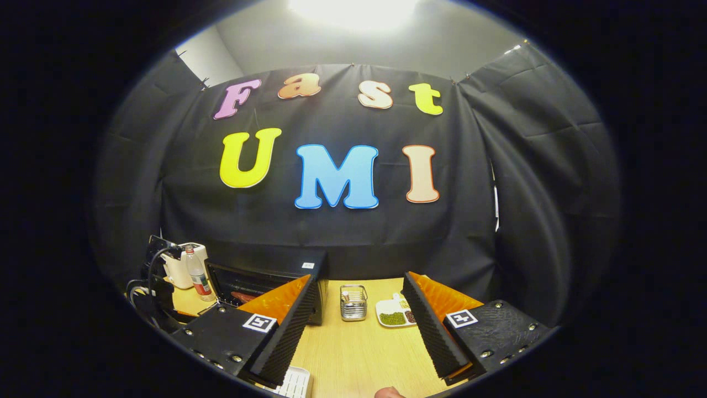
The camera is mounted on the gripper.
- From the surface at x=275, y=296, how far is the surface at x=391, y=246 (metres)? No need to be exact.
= 0.67
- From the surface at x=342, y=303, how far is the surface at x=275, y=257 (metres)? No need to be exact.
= 0.24
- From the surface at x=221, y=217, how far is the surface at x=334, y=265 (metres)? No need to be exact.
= 0.59
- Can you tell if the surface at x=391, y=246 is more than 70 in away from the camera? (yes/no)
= no
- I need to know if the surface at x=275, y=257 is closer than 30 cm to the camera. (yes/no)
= no
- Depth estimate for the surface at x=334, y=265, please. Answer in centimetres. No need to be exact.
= 71
